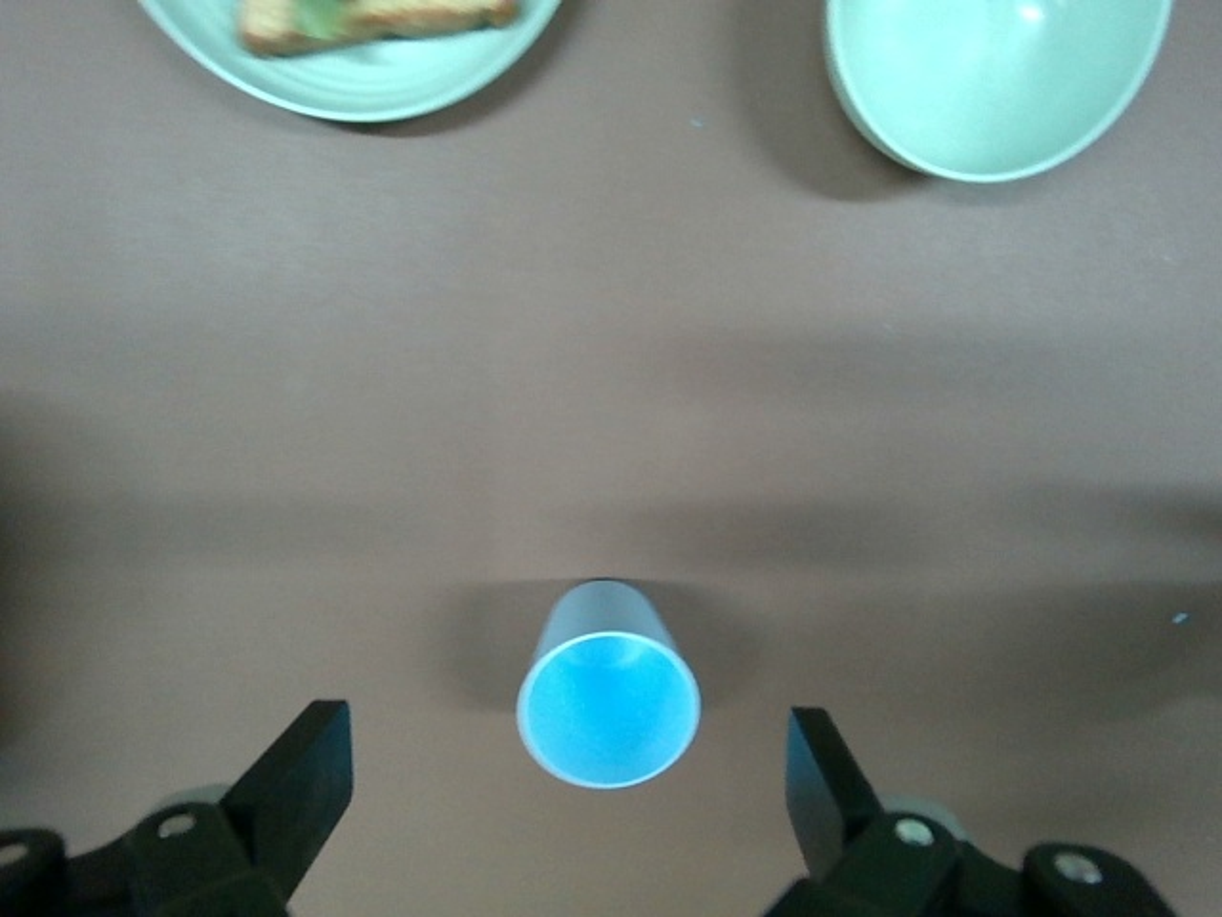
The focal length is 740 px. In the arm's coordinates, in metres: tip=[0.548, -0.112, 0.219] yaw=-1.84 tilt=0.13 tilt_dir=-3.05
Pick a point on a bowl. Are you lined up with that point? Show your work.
Bowl: pixel (974, 90)
Where the gripper would land: (576, 498)
Offset right in the picture: about 0.187 m
Offset up in the picture: about 0.190 m
Picture right, in the arm's axes = (cos(yaw), sin(yaw)) = (cos(-1.84), sin(-1.84)) = (-0.266, -0.964)
Picture up, in the arm's axes = (-sin(yaw), cos(yaw)) = (0.964, -0.266)
Move = offset right * picture right + offset up * picture up = 0.187 * (-0.266, -0.964) + 0.190 * (0.964, -0.266) = (0.133, -0.231) m
New position = tip + move = (0.548, -0.112) + (0.133, -0.231) = (0.681, -0.343) m
Distance to move = sqrt(0.133^2 + (-0.231)^2) = 0.267 m
Lined up (within 0.02 m)? 0.267 >= 0.02, so no
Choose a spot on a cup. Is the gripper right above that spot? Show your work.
Cup: pixel (608, 698)
Where the gripper would land: (576, 498)
Offset right in the picture: about 0.013 m
Offset up in the picture: about -0.102 m
Picture right, in the arm's axes = (cos(yaw), sin(yaw)) = (cos(-1.84), sin(-1.84)) = (-0.266, -0.964)
Picture up, in the arm's axes = (-sin(yaw), cos(yaw)) = (0.964, -0.266)
Move = offset right * picture right + offset up * picture up = 0.013 * (-0.266, -0.964) + (-0.102) * (0.964, -0.266) = (-0.102, 0.015) m
New position = tip + move = (0.548, -0.112) + (-0.102, 0.015) = (0.446, -0.097) m
Distance to move = sqrt((-0.102)^2 + 0.015^2) = 0.103 m
Lined up (within 0.02 m)? 0.103 >= 0.02, so no
